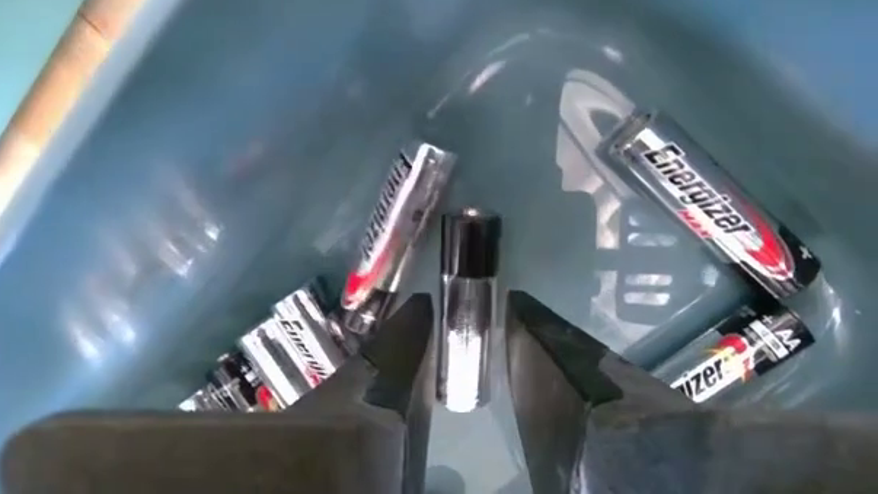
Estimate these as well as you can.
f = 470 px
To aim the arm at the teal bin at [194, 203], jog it 7.4 centimetres to the left and 1.7 centimetres up.
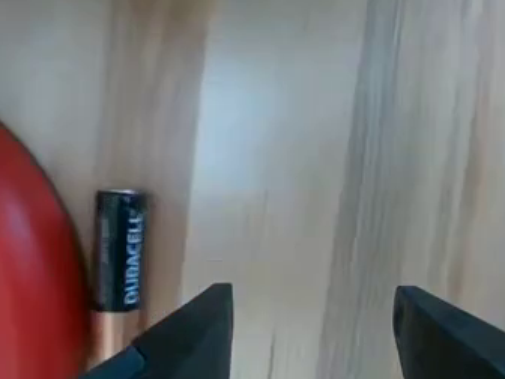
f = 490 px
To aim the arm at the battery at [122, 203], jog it 5.5 centimetres to the left and 1.2 centimetres up.
